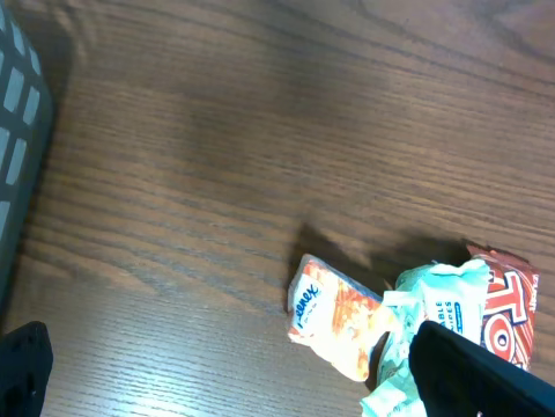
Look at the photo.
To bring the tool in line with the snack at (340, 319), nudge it right.
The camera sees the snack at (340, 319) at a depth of 21.5 cm.
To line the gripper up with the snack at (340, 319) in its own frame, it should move 6.4 cm right and 7.9 cm down.
